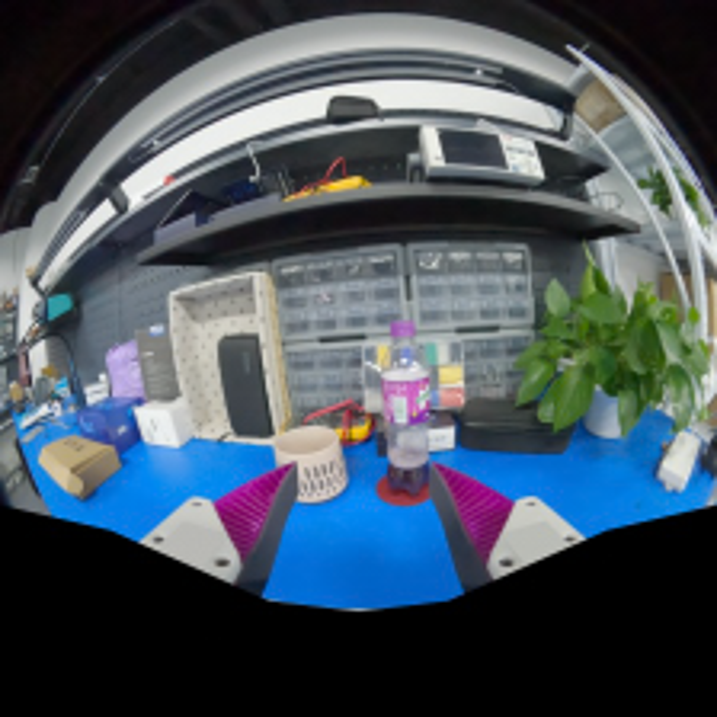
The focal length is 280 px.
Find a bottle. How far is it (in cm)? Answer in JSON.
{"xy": [408, 385], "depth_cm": 31.5}
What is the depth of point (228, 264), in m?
0.75
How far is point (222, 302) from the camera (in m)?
0.58
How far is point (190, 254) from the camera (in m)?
0.57
